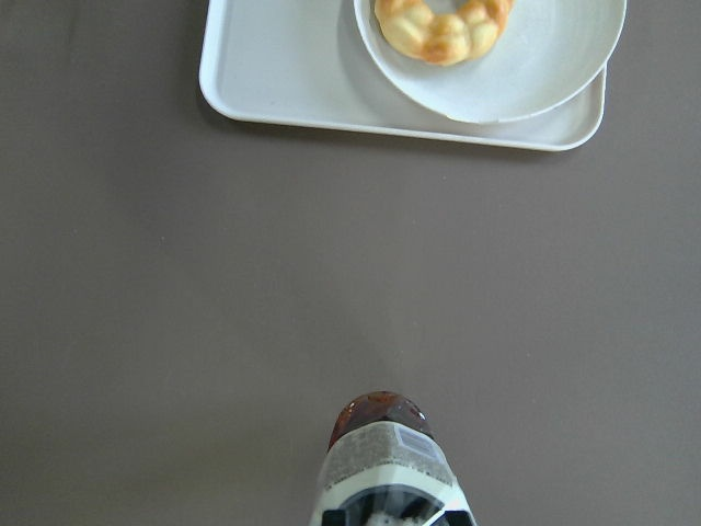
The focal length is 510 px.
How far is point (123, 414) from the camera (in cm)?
38.0
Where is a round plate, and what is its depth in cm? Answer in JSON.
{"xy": [547, 81], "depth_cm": 38.0}
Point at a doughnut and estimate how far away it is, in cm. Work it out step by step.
Location: (444, 21)
Endpoints: (382, 32), (501, 32)
Span in pixels = 501 - 382 = 119 px
Actual span ≈ 8.6 cm
Distance = focal length * actual span / span in pixels = 510 * 8.6 / 119 = 36.9 cm
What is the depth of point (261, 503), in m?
0.37
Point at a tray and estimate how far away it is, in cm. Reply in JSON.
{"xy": [275, 70], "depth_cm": 39.9}
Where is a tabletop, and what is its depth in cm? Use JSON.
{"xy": [164, 329], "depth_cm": 38.5}
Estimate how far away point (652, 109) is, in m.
0.39
